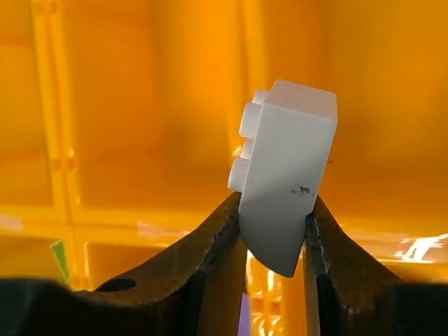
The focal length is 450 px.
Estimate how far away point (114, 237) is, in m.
0.24
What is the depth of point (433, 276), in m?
0.18
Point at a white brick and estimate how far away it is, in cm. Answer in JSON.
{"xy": [286, 169], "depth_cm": 12.7}
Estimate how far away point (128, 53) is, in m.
0.29
